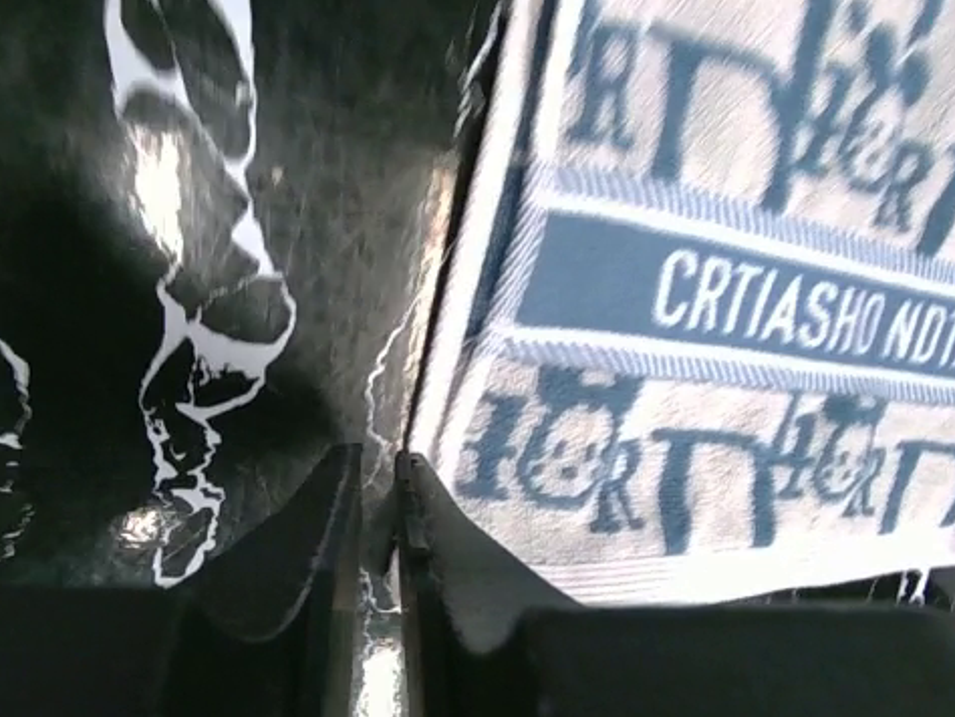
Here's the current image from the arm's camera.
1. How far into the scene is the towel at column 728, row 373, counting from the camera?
roughly 201 mm
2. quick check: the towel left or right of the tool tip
right
